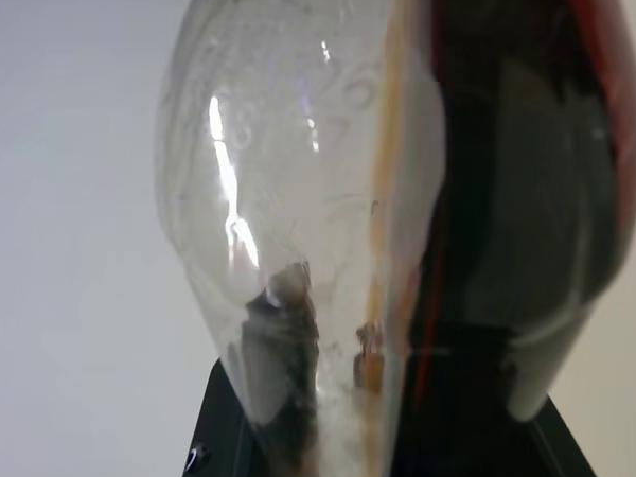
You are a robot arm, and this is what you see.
- Estimate the distance between the camera and the point at (x=559, y=463). No need to be exact.
- 7 centimetres.
- Estimate the distance between the camera and the point at (x=197, y=463). No need to be exact.
- 6 centimetres.
- Estimate the distance between the camera and the point at (x=227, y=417). No need to be exact.
- 7 centimetres.
- Estimate the distance between the camera and the point at (x=255, y=462). No need to be exact.
- 6 centimetres.
- Estimate the distance between the camera and the point at (x=222, y=443). No need to be exact.
- 6 centimetres.
